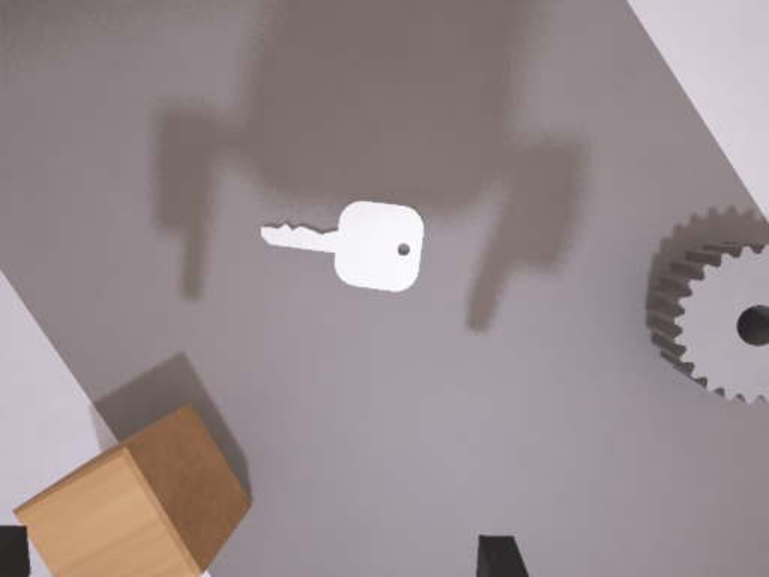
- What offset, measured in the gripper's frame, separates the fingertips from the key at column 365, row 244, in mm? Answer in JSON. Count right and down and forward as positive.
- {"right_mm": 18, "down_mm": -47, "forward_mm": 76}
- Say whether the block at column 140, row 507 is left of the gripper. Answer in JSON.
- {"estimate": true}
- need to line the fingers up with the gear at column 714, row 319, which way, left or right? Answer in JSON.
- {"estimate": "right"}
